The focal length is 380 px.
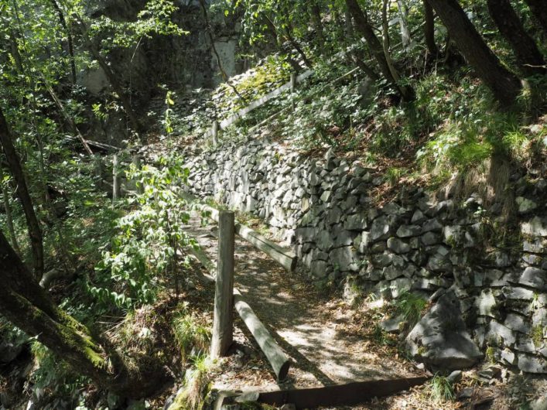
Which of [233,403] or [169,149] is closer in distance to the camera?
[233,403]

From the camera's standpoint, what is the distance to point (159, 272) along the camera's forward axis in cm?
477

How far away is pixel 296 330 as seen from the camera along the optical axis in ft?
15.2

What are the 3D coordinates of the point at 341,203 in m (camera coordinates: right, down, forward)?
(1.02, -0.03, 5.66)

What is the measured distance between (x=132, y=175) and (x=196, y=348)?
6.62 ft

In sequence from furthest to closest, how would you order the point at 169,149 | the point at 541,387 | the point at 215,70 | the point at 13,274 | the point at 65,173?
the point at 215,70, the point at 169,149, the point at 65,173, the point at 13,274, the point at 541,387

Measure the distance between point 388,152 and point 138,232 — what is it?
3.84 metres

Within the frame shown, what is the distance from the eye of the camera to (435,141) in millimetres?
4816

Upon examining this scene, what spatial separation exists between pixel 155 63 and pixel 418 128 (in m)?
15.5

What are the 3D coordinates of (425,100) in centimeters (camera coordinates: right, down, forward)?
(224, -154, 554)

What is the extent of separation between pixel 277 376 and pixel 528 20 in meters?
5.80

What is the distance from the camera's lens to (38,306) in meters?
3.87

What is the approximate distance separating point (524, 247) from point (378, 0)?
5.96 metres

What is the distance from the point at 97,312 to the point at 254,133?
6329 mm

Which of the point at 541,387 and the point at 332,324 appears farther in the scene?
the point at 332,324

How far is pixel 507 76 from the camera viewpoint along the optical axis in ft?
14.6

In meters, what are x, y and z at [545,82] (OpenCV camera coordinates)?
(3.03, -1.37, 4.21)

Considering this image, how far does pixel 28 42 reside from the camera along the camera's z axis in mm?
6898

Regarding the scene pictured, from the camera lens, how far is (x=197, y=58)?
693 inches

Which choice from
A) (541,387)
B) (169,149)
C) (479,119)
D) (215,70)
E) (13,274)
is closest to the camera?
(541,387)

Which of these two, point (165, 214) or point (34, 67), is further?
point (34, 67)

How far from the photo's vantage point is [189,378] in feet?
12.0

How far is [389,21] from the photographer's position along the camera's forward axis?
8.16 metres
